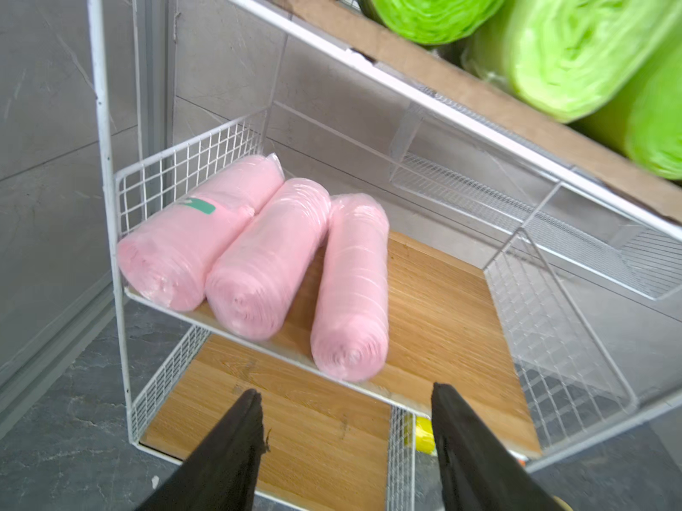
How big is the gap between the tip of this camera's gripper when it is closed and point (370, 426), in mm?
370

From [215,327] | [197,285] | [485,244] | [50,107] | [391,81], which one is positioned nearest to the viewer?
[391,81]

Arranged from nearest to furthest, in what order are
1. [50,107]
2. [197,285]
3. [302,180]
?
[197,285] → [302,180] → [50,107]

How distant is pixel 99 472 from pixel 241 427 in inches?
13.38

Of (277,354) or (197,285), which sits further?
(277,354)

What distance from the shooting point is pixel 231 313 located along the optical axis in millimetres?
167

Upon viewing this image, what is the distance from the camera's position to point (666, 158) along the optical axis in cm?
9.2

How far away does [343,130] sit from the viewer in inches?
17.23

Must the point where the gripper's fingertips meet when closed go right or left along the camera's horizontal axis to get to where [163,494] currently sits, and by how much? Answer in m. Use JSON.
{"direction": "left", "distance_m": 0.038}

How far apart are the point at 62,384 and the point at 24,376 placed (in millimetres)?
46

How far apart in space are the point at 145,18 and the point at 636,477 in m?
1.08

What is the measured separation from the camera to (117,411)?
0.34 meters

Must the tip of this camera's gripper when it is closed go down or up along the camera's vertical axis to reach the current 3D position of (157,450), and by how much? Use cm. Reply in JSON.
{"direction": "down", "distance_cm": 15.1}

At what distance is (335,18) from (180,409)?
401 millimetres

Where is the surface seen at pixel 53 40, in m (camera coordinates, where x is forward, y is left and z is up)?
(0.282, 0.284, 0.199)

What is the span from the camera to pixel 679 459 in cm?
62.4

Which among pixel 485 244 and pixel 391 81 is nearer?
pixel 391 81

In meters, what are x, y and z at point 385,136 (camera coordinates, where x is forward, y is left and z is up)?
(0.436, -0.069, 0.173)

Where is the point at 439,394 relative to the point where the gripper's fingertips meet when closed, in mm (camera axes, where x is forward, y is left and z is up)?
(-3, -30, 4)

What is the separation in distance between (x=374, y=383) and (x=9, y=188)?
405mm

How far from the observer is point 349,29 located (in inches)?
3.61

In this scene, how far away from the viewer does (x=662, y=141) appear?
0.293 feet

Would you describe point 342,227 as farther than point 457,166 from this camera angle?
No

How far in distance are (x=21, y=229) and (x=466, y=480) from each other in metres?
0.47

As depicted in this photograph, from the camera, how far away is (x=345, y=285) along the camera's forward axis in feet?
0.58

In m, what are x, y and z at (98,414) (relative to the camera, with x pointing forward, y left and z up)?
(0.330, 0.267, -0.164)

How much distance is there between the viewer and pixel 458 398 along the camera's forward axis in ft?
0.28
